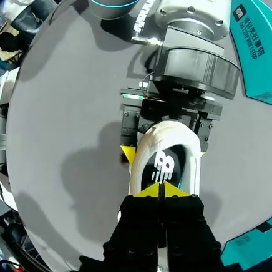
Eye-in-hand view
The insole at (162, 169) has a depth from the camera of 180 mm.
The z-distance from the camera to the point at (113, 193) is 222 mm.
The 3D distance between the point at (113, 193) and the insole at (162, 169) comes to 106 mm.
